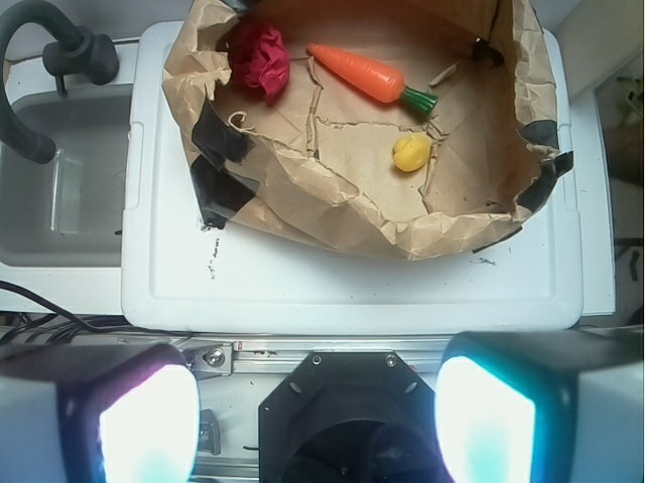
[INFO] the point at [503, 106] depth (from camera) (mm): 288
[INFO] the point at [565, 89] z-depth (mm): 293
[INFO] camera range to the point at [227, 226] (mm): 303
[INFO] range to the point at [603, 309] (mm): 274
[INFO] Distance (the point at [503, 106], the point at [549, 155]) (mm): 138
